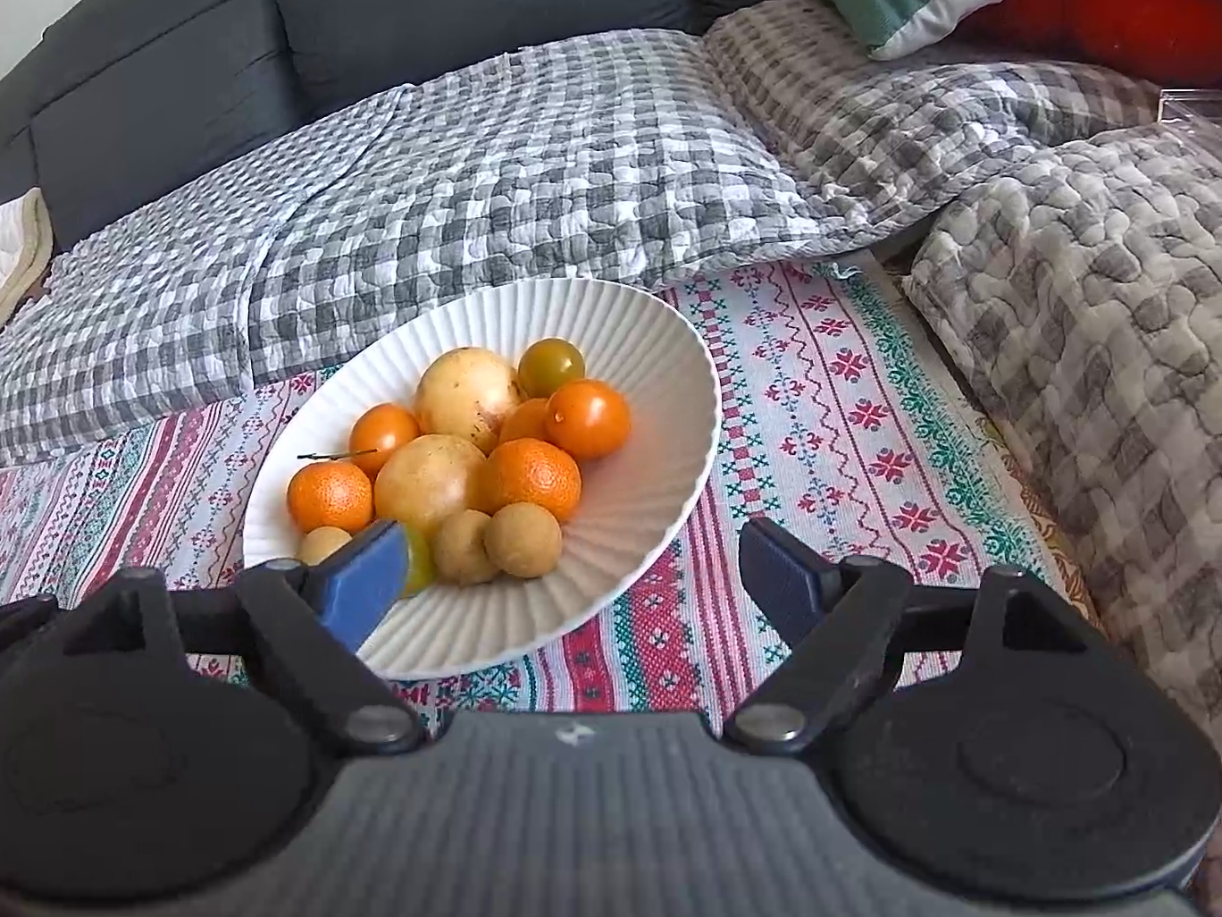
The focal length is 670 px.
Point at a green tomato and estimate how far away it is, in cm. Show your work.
Location: (550, 363)
Edges: (518, 382), (578, 349)
Size in the image = sqrt((578 - 518)^2 + (382 - 349)^2) = 68 px
Physical size: about 3.0 cm
Depth = focal length * physical size / size in the image = 670 * 3.0 / 68 = 29.6 cm
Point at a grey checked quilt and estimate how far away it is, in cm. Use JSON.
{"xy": [1106, 290], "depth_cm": 19.0}
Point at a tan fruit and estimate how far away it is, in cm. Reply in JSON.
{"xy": [426, 480], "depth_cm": 25.1}
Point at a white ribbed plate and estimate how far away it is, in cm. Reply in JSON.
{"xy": [640, 492], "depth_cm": 23.3}
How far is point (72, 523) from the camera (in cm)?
37.6
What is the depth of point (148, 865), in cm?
3.2
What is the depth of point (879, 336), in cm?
28.2
